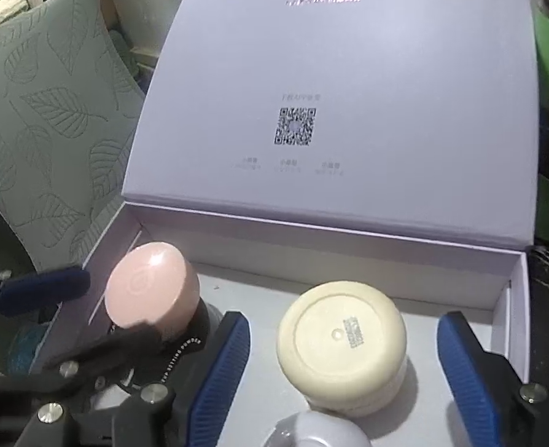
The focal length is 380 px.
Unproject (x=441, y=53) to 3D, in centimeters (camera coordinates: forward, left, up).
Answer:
(15.0, -7.5, 8.0)

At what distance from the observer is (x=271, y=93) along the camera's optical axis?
186mm

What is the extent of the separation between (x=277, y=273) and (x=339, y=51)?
12.7cm

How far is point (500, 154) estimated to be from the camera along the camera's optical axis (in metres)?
0.135

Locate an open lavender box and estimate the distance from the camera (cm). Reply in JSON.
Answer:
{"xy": [515, 316], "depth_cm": 12.7}

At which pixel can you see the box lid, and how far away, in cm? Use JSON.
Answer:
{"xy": [339, 82], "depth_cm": 17.0}

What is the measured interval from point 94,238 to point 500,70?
2.426 ft

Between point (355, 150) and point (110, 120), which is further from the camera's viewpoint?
point (110, 120)

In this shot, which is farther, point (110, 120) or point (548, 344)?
point (110, 120)

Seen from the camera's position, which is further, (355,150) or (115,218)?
(115,218)

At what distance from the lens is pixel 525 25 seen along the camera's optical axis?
0.133m

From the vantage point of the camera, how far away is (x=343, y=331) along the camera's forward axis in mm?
142

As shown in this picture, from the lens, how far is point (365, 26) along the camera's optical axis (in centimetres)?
16.8

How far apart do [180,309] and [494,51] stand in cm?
19.1

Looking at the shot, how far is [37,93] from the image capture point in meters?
0.622

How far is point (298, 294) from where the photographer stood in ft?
0.700

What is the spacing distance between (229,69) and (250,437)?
19.6cm

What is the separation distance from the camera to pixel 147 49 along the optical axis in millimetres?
876

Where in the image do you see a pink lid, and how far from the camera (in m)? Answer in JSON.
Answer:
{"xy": [152, 293], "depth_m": 0.175}

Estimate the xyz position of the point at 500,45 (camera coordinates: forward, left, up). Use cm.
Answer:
(13.8, -10.1, 8.4)

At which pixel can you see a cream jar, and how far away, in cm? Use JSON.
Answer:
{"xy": [342, 347], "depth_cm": 13.8}
